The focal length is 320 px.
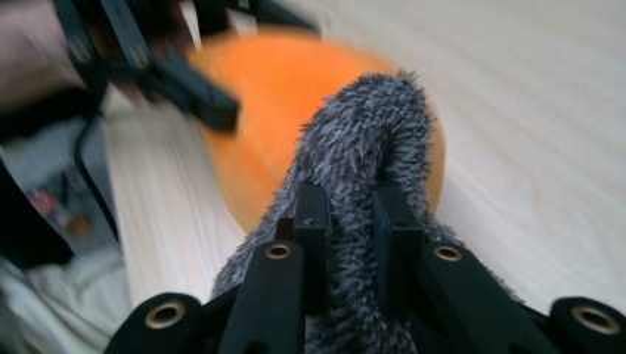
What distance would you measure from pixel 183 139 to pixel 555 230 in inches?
10.89

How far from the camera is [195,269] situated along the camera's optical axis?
0.668 feet

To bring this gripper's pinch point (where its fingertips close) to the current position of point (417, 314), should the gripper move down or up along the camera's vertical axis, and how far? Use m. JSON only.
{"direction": "down", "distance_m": 0.025}

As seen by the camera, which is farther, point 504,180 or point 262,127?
point 504,180

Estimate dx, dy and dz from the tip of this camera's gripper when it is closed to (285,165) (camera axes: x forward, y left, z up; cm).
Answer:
(0.2, 1.8, 1.0)

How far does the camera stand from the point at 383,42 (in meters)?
0.317

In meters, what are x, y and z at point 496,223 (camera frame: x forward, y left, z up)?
(0.189, -0.109, -0.028)

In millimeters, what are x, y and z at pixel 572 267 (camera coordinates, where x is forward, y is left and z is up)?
(168, -137, -48)

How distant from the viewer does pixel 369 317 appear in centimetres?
7.8

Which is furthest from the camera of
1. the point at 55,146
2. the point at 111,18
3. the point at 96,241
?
the point at 55,146

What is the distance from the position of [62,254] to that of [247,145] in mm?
462

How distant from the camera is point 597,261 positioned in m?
0.167

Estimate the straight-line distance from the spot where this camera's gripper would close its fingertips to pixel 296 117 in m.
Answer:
0.032

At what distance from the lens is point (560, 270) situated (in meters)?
0.168

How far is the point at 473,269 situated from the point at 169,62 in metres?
0.137

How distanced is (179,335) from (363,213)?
0.178ft

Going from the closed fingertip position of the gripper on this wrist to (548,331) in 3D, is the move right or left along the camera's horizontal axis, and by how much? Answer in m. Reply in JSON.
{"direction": "right", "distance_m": 0.033}

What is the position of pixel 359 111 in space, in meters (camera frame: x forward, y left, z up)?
(0.098, -0.014, 0.020)

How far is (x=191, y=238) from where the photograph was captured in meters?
0.218

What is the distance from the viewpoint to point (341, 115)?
98mm

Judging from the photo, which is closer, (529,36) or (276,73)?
(276,73)

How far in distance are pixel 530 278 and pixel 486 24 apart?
0.249 meters

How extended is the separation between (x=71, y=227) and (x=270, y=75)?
47.92 inches

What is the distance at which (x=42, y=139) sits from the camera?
1459 millimetres

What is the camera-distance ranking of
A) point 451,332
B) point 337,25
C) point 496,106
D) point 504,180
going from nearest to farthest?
point 451,332, point 504,180, point 496,106, point 337,25

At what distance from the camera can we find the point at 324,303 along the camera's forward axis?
2.95 inches

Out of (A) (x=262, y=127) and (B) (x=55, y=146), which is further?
(B) (x=55, y=146)
